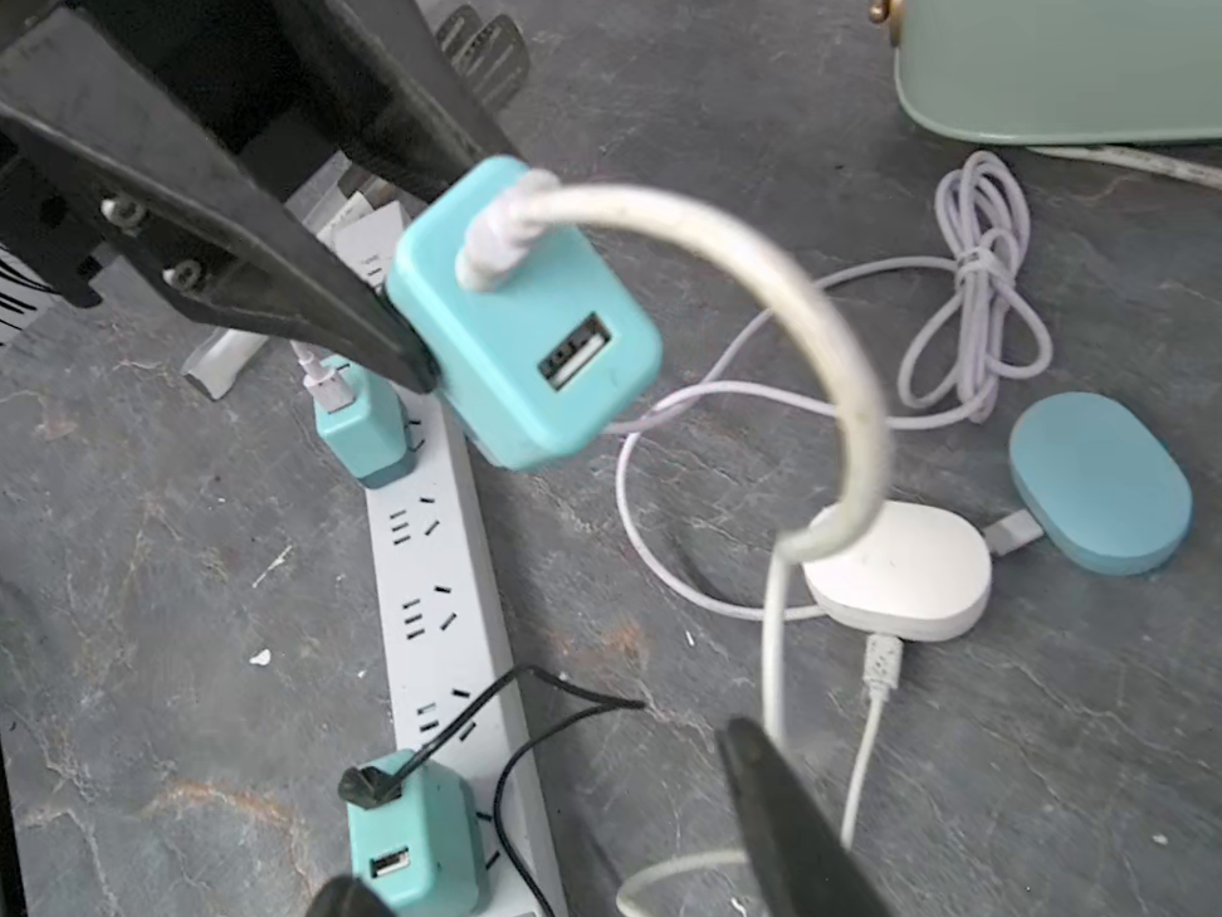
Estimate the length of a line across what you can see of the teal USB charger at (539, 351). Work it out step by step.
True size ~ 4.0 cm
Edges: (427, 212), (602, 429)
Size in pixels = sqrt((602 - 427)**2 + (429 - 212)**2) = 279 px
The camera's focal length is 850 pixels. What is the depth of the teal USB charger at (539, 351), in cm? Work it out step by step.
Depth = focal length * true size / size in pixels = 850 * 4.0 / 279 = 12.2 cm
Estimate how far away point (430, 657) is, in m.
0.35
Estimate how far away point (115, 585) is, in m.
0.45
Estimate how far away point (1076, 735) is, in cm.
28.4
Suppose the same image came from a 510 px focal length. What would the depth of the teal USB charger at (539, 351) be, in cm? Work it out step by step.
Depth = focal length * true size / size in pixels = 510 * 4.0 / 279 = 7.3 cm
